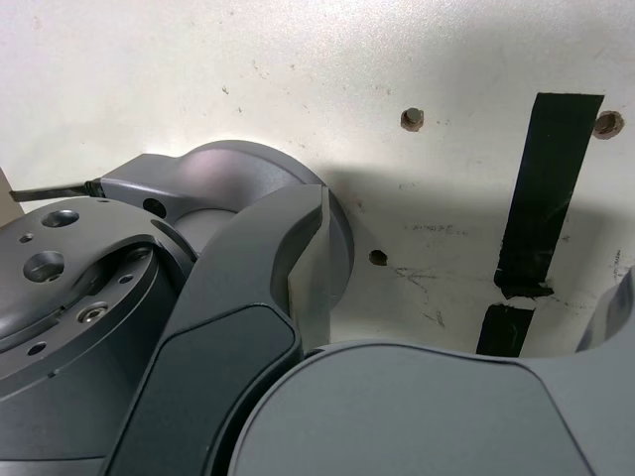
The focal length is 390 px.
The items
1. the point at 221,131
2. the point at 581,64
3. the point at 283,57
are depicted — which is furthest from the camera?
the point at 221,131

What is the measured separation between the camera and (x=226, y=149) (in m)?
0.162

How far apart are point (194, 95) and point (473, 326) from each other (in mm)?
164

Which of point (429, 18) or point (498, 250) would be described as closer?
point (429, 18)

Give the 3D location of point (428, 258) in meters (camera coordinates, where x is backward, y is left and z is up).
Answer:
(-0.171, -0.050, -0.009)

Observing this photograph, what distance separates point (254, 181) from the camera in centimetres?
16.0

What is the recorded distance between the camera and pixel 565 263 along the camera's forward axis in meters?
0.151

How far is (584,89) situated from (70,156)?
232mm

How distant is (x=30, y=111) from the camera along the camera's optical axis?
0.649 ft

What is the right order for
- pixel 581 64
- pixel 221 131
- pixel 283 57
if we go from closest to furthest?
pixel 581 64, pixel 283 57, pixel 221 131

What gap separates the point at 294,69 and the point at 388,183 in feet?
0.187

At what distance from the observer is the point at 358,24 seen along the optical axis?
12.8cm

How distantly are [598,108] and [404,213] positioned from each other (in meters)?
0.073

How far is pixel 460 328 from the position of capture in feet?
0.613

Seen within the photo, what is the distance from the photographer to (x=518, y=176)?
0.456 feet

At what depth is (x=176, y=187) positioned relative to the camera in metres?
0.162

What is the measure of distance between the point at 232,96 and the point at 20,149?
0.145m

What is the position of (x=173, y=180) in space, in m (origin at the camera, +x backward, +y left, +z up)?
(-0.164, 0.060, 0.025)

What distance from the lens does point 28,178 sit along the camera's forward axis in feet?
0.751

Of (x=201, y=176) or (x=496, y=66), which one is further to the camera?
(x=201, y=176)

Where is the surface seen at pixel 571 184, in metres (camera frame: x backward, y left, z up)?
(-0.135, -0.090, 0.019)

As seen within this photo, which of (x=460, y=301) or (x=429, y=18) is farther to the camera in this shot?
(x=460, y=301)

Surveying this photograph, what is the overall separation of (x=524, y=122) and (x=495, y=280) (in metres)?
0.068
